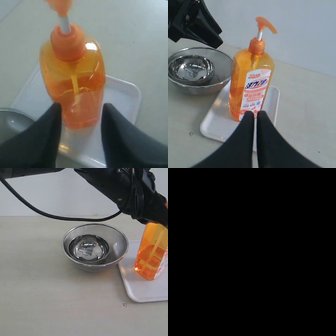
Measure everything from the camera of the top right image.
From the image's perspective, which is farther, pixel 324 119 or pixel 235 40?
pixel 235 40

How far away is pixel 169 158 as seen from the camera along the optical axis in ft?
1.331

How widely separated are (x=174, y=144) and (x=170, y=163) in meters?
0.047

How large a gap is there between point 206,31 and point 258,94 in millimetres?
202

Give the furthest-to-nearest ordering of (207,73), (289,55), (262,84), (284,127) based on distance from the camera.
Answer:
(289,55) → (207,73) → (284,127) → (262,84)

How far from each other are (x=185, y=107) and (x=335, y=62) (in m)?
0.614

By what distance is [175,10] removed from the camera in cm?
30.6

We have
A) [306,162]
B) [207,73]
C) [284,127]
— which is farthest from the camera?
[207,73]

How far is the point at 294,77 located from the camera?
72.4 cm

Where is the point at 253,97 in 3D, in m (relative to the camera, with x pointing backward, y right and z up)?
(-0.450, 0.004, -0.036)

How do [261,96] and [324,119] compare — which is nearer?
[261,96]

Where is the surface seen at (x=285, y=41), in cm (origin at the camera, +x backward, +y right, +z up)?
(-74.1, 14.8, 18.4)

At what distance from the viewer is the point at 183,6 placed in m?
0.305

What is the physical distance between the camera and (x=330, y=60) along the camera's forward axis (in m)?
0.731

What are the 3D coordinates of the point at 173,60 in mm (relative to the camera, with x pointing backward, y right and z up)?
(-572, -255, 76)

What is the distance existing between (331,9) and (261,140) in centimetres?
66.2

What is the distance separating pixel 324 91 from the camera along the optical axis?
2.239 ft

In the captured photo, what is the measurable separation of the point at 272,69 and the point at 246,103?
11.6 cm

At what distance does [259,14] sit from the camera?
27.70 inches

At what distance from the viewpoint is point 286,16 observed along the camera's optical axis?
0.675 m

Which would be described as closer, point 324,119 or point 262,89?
point 262,89

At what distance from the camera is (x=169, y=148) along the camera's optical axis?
42.2 centimetres

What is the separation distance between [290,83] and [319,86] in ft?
0.408
